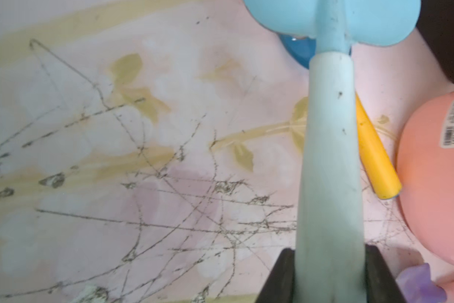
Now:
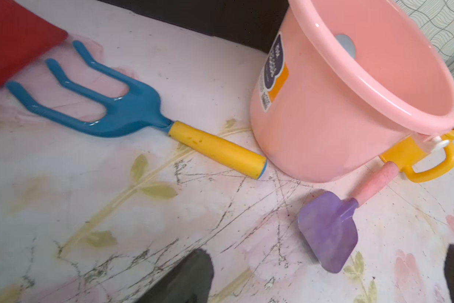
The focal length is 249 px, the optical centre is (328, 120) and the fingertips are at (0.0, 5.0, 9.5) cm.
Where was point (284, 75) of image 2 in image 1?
out of view
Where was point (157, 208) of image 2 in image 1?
[293, 160]
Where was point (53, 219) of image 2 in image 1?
[223, 108]
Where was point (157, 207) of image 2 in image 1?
[294, 160]
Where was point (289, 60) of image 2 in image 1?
out of view
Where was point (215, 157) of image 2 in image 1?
[361, 148]
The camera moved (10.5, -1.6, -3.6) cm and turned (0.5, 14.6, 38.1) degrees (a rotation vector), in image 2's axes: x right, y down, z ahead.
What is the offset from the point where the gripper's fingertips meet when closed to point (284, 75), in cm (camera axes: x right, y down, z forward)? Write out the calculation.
Match in image 1: out of view, so can't triangulate
Estimated depth ≈ 22.9 cm
Right of the camera ≈ -4.0 cm
Down from the camera ≈ -3.9 cm
Offset = (right, down, depth) - fingertips = (-4.0, -3.9, 22.9) - (0.0, 5.0, 9.5) = (-4.0, -8.9, 13.4) cm
Between the fingers? no
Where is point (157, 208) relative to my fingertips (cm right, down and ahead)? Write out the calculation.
Match in image 1: (293, 160)
Lens distortion: small
With the camera's turn undone = (293, 160) rotated by (-0.5, -14.6, -38.1) degrees = (265, 199)
Parallax in x = 265 - 157 = 108 px
Pixels from centre = 265 - 328 = -63 px
Depth = (focal length × move right - pixels from centre × move ahead) / parallax = (249 × 10.5 - (-63) × (-3.6)) / 108 = (2614.5 - 226.8) / 108 = 2387.7 / 108 = 22.1 cm
Right of the camera ≈ -15.3 cm
Down from the camera ≈ 7.3 cm
Offset = (right, down, depth) - fingertips = (-15.3, 7.3, 22.1) - (0.0, 5.0, 9.5) = (-15.3, 2.3, 12.6) cm
Between the fingers? no
